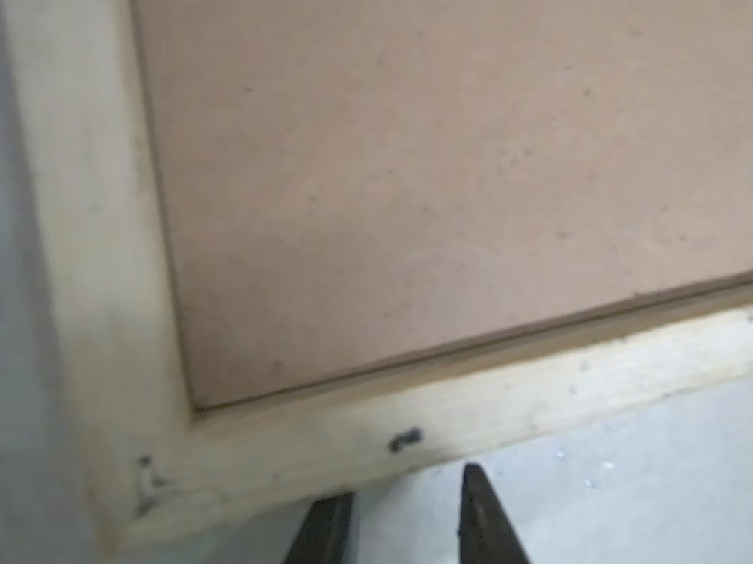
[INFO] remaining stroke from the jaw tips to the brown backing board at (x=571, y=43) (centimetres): 4
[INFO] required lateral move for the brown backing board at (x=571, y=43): right
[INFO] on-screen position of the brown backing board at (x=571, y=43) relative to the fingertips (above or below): above
